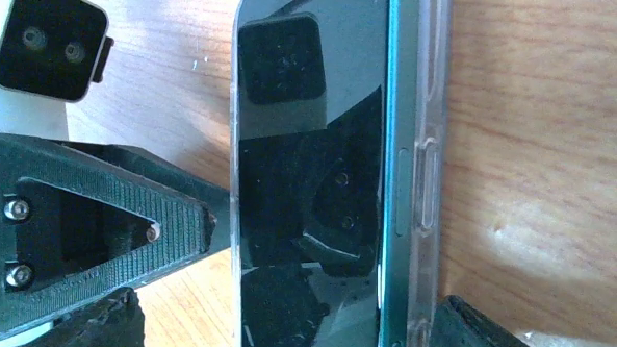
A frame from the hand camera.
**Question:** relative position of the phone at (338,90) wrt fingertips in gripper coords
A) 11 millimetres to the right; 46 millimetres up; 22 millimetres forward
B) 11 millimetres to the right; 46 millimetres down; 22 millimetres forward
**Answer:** A) 11 millimetres to the right; 46 millimetres up; 22 millimetres forward

